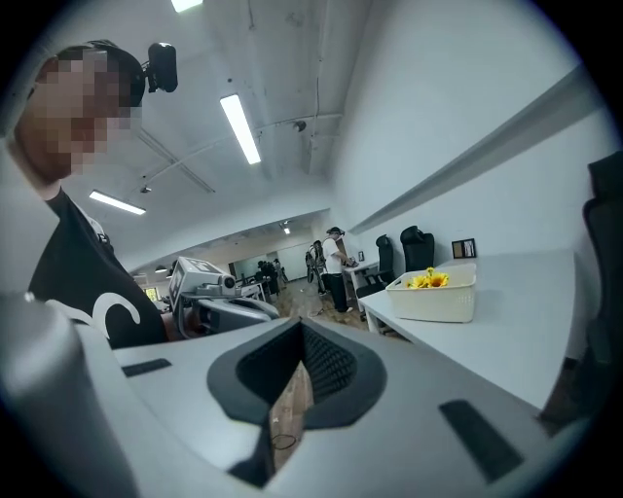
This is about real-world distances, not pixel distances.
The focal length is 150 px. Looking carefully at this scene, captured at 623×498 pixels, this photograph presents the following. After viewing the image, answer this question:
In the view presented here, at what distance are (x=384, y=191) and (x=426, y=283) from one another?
56.27 inches

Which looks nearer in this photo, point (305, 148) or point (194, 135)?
point (194, 135)

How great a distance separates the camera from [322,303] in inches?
128.30

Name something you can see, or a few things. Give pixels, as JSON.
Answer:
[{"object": "basket", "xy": [440, 299]}]

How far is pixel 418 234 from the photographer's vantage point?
1162 mm

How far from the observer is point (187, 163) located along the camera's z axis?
201.8 cm

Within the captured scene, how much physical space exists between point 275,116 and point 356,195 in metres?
1.706

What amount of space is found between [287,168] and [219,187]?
66.36 inches

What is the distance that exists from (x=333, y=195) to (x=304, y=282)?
9.928 ft

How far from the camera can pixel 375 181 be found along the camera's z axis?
1628 mm

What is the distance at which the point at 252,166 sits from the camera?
2.796 metres

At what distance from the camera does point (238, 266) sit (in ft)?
15.828

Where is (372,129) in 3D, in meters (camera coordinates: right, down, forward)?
(0.742, -1.320, 1.303)

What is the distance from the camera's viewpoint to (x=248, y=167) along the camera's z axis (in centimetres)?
278.8

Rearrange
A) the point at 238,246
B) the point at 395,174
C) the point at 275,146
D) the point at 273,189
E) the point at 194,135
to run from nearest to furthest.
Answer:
the point at 395,174
the point at 194,135
the point at 275,146
the point at 273,189
the point at 238,246

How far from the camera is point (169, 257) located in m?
3.090

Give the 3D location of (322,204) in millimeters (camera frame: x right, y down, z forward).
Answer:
(372, -959, 3196)

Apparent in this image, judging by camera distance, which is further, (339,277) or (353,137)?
(339,277)
